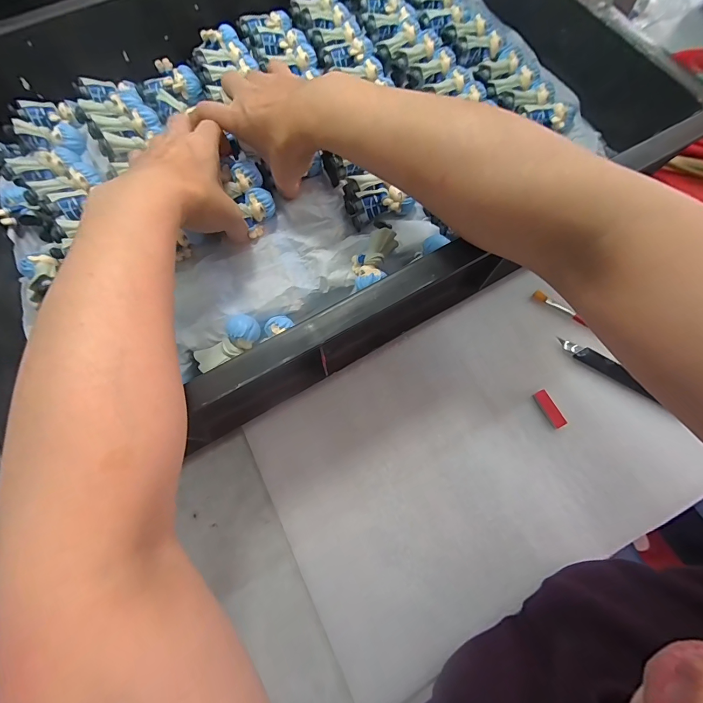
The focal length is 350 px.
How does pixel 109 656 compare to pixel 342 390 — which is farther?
pixel 342 390

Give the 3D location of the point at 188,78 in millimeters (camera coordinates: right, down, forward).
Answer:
(-169, -283, 359)

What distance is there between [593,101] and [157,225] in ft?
1.431

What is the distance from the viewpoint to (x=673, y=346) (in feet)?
0.528

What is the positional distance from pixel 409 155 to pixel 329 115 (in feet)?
0.227

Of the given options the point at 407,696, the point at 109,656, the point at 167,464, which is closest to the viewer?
the point at 109,656

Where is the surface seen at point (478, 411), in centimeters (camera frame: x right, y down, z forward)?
(12.3, 5.8, 33.6)

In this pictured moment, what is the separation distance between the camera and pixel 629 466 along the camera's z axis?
310mm

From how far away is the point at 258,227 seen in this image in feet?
1.058

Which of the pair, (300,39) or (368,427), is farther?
(300,39)

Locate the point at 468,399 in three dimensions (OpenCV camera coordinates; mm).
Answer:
(114, 47, 339)

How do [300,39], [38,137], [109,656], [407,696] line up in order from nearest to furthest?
[109,656], [407,696], [38,137], [300,39]

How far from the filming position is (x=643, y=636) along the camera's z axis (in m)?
0.175

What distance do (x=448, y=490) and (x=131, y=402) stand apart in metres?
0.267

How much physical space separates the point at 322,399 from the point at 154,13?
0.432 meters

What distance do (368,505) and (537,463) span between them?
16.2 centimetres

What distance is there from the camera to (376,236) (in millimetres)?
293

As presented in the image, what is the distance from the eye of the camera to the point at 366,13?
1.309 ft

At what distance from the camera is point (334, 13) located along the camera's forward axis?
39.4cm

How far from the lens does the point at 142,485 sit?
14.4cm

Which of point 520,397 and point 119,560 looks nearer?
point 119,560

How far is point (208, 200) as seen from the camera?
24.0 centimetres

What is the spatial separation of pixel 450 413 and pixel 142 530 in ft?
0.873
